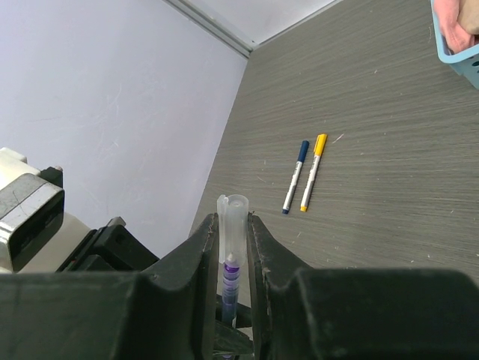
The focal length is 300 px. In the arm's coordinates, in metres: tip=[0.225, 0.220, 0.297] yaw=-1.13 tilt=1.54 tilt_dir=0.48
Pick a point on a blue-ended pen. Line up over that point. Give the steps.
Blue-ended pen: at (304, 145)
Going straight down, the gripper lands at: (231, 218)
Error right in the picture ≈ -0.125 m (measured parallel to the ground, though from here the point appears right of the landing spot)
Error up in the picture ≈ 0.308 m
Picture right, in the arm's axes = (cos(yaw), sin(yaw)) = (cos(-1.13), sin(-1.13)) = (0.427, -0.904)
Picture up, in the arm's axes = (-sin(yaw), cos(yaw)) = (0.904, 0.427)
Move = error right × picture right + error up × picture up = -0.125 × (0.427, -0.904) + 0.308 × (0.904, 0.427) = (0.225, 0.245) m
Goal = tip + move = (0.225, 0.220) + (0.225, 0.245) = (0.450, 0.465) m
Distance to move = √(0.225² + 0.245²) = 0.333 m
Lined up to begin with (within 0.02 m)? 0.333 ≥ 0.02, so no
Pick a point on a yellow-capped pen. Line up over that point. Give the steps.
Yellow-capped pen: at (322, 139)
Going straight down, the gripper lands at: (231, 218)
Error right in the picture ≈ -0.088 m (measured parallel to the ground, though from here the point appears right of the landing spot)
Error up in the picture ≈ 0.295 m
Picture right, in the arm's axes = (cos(yaw), sin(yaw)) = (cos(-1.13), sin(-1.13)) = (0.427, -0.904)
Picture up, in the arm's axes = (-sin(yaw), cos(yaw)) = (0.904, 0.427)
Move = error right × picture right + error up × picture up = -0.088 × (0.427, -0.904) + 0.295 × (0.904, 0.427) = (0.229, 0.206) m
Goal = tip + move = (0.225, 0.220) + (0.229, 0.206) = (0.454, 0.426) m
Distance to move = √(0.229² + 0.206²) = 0.308 m
Lined up to begin with (within 0.02 m)? 0.308 ≥ 0.02, so no
